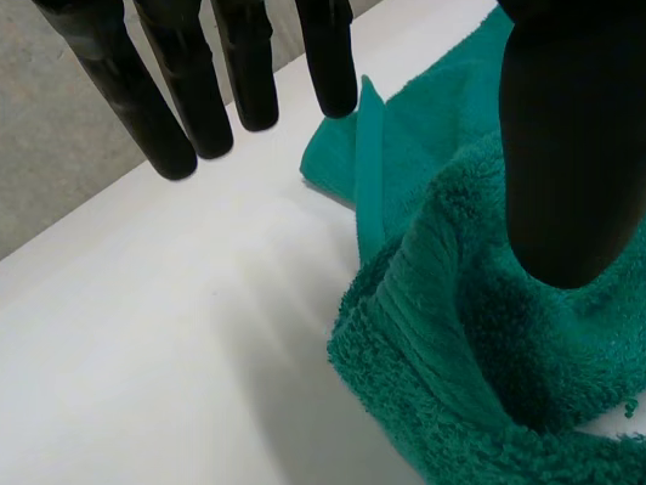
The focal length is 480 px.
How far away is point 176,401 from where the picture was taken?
0.818ft

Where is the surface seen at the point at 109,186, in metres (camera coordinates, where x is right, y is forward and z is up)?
(-0.276, 0.618, 0.072)

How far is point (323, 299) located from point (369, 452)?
0.090 meters

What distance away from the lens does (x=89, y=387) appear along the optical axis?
29.5cm

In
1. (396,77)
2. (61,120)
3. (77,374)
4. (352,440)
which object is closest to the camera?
(352,440)

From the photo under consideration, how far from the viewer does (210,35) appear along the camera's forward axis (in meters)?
0.599

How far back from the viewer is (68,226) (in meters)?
0.569

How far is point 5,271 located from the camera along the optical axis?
1.810 ft

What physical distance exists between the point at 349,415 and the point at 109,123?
0.533 m

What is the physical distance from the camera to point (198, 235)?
382mm

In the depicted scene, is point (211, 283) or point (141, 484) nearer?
point (141, 484)

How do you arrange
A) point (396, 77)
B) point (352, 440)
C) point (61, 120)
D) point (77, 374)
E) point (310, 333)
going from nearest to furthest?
point (352, 440) < point (310, 333) < point (77, 374) < point (396, 77) < point (61, 120)

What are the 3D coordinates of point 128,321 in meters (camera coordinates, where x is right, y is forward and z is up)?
(-0.135, 0.331, -0.055)

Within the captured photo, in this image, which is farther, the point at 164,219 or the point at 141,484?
the point at 164,219

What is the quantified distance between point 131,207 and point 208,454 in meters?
0.360

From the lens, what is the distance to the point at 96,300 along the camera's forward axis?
0.378 metres

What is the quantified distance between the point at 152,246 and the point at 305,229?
0.165 metres

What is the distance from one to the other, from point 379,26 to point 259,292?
0.427 m

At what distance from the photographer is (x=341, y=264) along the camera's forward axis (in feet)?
0.877

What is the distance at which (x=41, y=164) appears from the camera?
58.3 centimetres

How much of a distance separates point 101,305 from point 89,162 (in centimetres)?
30.6

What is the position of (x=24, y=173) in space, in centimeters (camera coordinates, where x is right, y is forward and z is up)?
(-36.3, 58.0, 8.4)

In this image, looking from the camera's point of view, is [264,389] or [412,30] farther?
[412,30]
